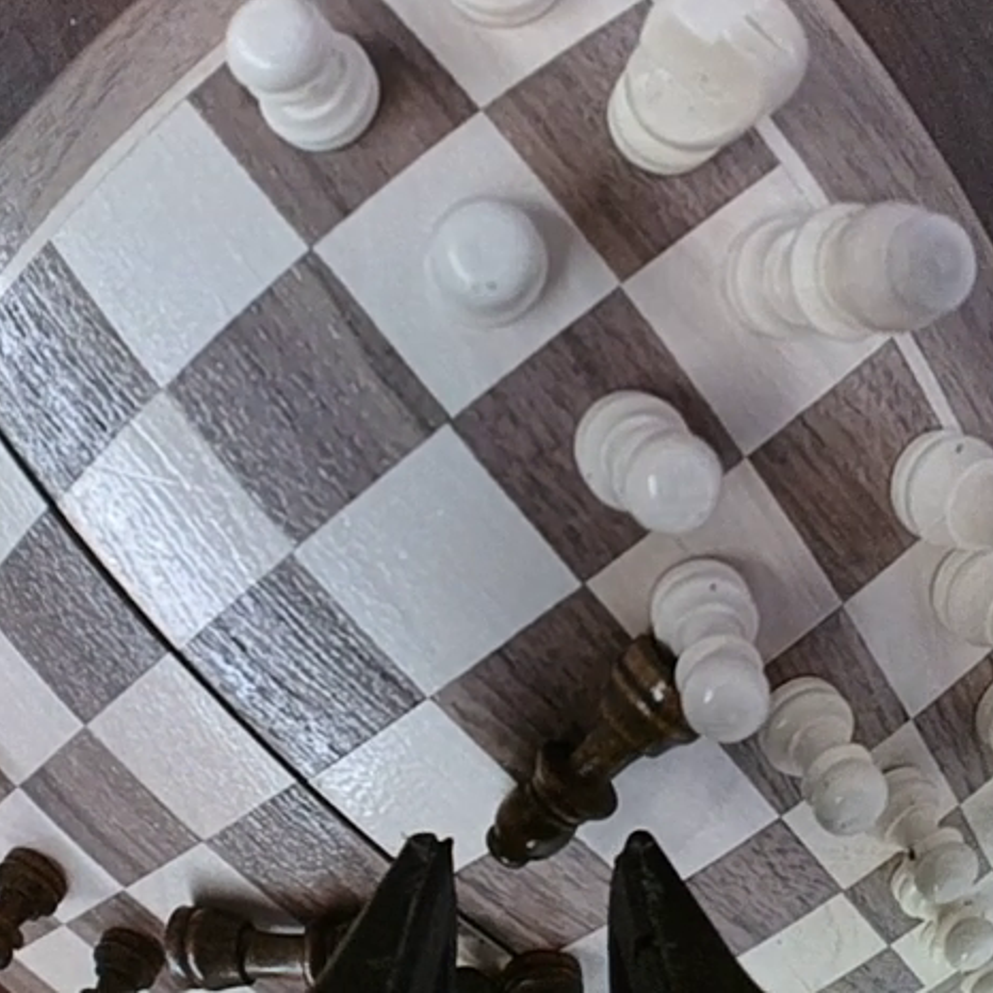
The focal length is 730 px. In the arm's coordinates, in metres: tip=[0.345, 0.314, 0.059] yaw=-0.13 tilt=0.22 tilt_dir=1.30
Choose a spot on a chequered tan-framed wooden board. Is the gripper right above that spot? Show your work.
Chequered tan-framed wooden board: pixel (233, 535)
Spot straight below the gripper: (530, 823)
Gap right in the image ≈ -0.042 m
Gap up in the image ≈ 0.044 m
Image right, in the arm's axes = (cos(yaw), sin(yaw)) = (cos(-0.13), sin(-0.13)) = (0.992, -0.130)
Image up, in the arm's axes = (-sin(yaw), cos(yaw)) = (0.130, 0.992)
Move = gap right × image right + gap up × image up = -0.042 × (0.992, -0.130) + 0.044 × (0.130, 0.992) = (-0.036, 0.049) m
Target = tip + move = (0.345, 0.314) + (-0.036, 0.049) = (0.309, 0.363) m
Length of the move = √((-0.036)² + 0.049²) = 0.061 m
Lined up (within 0.02 m)? 0.061 ≥ 0.02, so no
